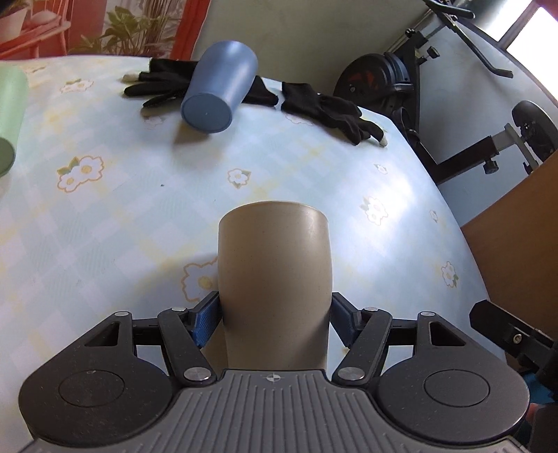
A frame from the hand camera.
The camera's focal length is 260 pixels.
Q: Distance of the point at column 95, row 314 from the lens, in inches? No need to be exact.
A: About 5 in
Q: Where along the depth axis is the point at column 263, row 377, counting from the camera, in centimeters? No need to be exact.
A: About 6 cm
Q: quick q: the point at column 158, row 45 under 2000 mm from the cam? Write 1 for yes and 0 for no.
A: 1
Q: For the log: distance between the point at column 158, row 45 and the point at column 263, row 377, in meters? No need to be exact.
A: About 1.00 m
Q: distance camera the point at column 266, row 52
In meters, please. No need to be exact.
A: About 1.06 m
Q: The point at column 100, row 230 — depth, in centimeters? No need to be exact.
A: About 15 cm
